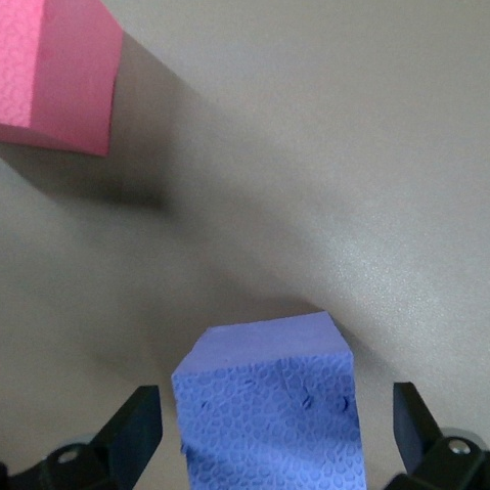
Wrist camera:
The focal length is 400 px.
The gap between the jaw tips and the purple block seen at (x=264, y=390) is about 3.7 centimeters.
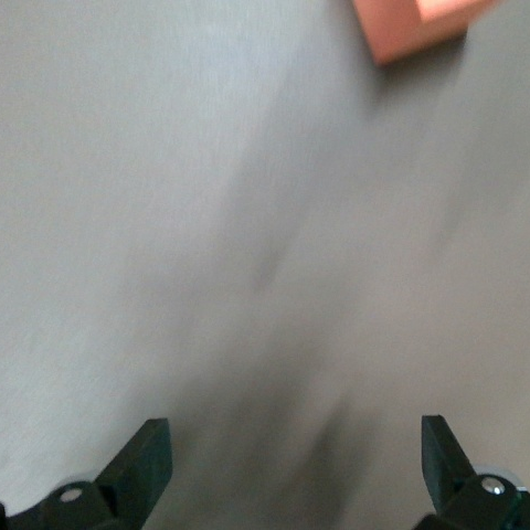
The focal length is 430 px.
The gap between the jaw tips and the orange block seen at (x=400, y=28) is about 17.7 centimeters.
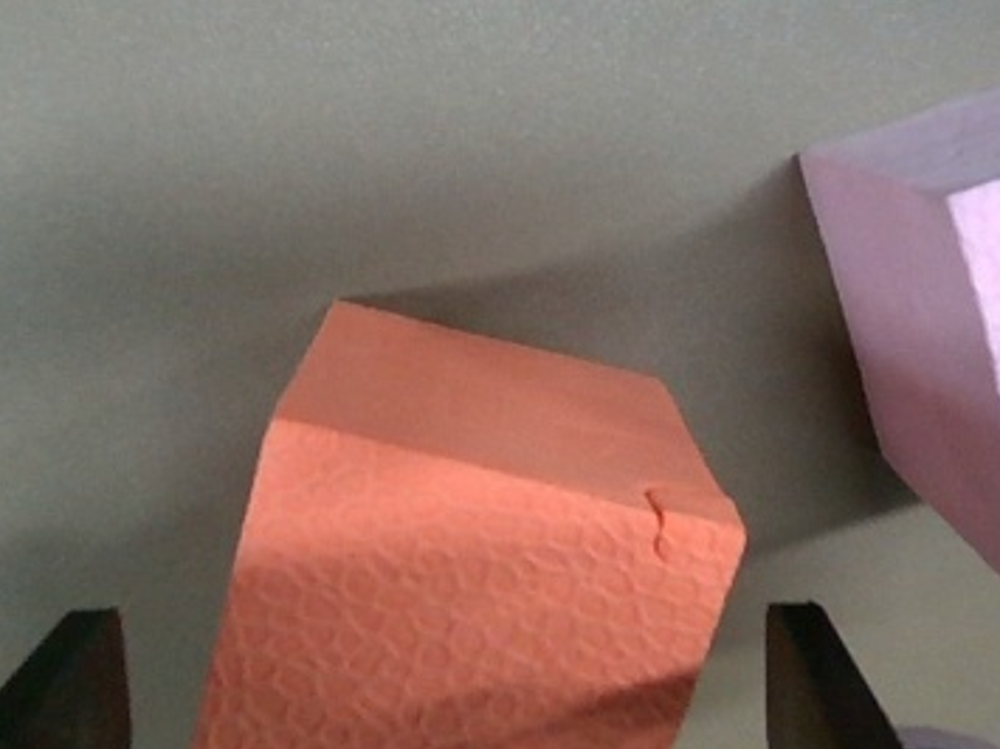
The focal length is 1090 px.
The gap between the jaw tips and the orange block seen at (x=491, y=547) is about 4.2 centimeters.
